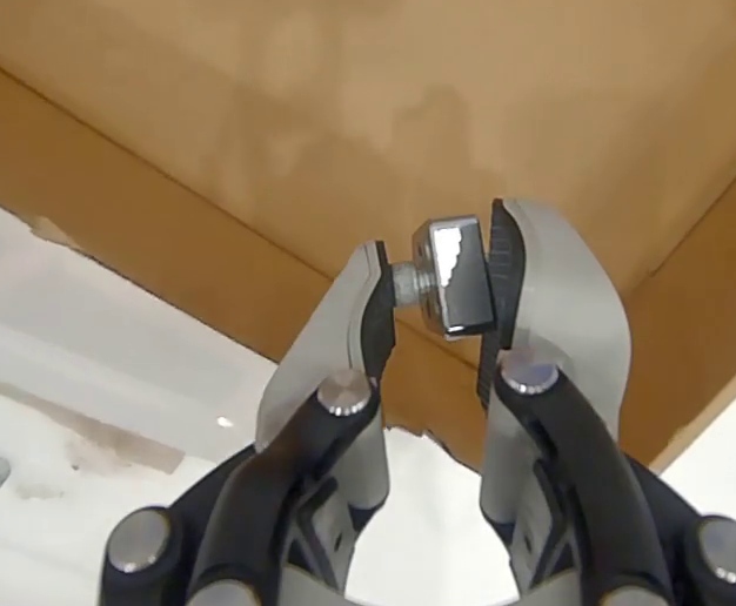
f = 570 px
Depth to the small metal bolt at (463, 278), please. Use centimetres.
Around 12.1 cm.
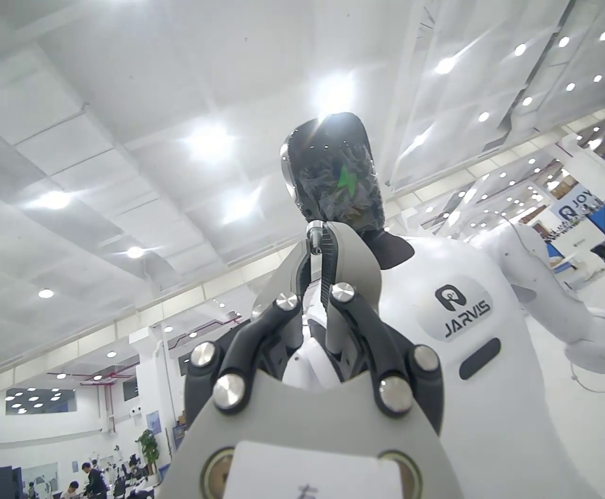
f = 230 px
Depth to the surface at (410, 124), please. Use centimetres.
Around 409.5 cm.
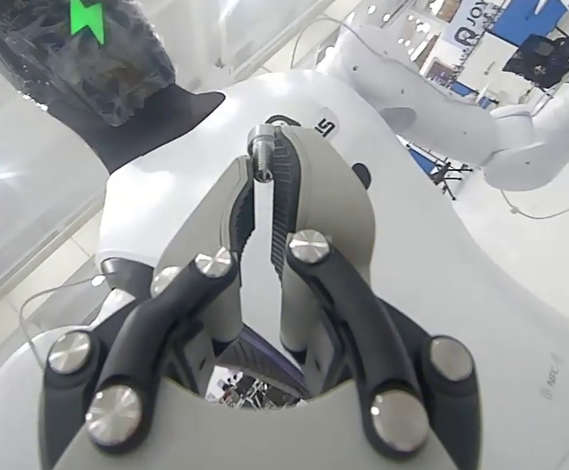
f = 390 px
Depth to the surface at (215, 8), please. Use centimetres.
Around 416.6 cm.
